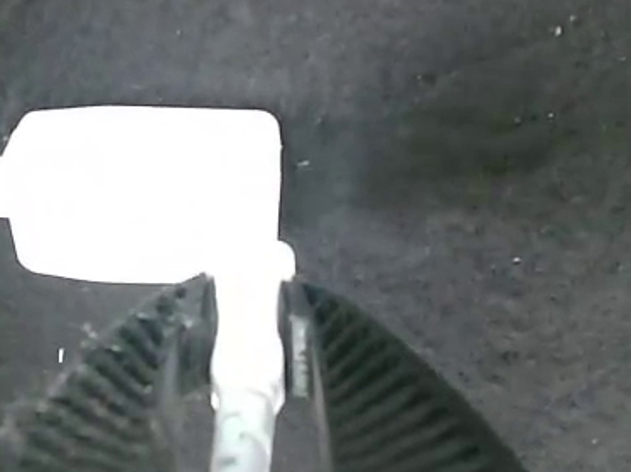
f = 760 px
What's the depth of the point at [468, 262] in this frame? In centimeters, please.
Answer:
16.2
how far apart the white outlet socket at pixel [142, 191] and the small white plug at pixel [247, 359]
In centimeters, please.
Answer:
3.6
For this image, is the camera closer to the white outlet socket at pixel [142, 191] or not, when compared with the point at [307, 235]? Return a boolean.
Answer:
True
Is the small white plug at pixel [247, 359] located more distant from the camera compared to the point at [483, 159]? Return a boolean.
Answer:
False
Along the viewing direction, how far away is the point at [562, 378]? In centimeters, please.
Answer:
18.4
Tell me how far into the scene the point at [365, 223] sits, measured from the camera. In centimeters, please.
Answer:
15.6
Find the distance between the point at [562, 378] and the point at [483, 159]. In centimeters, please.
Answer:
6.6
Could you estimate how far the point at [363, 248] is from the camera? In centimeters, please.
Answer:
16.0
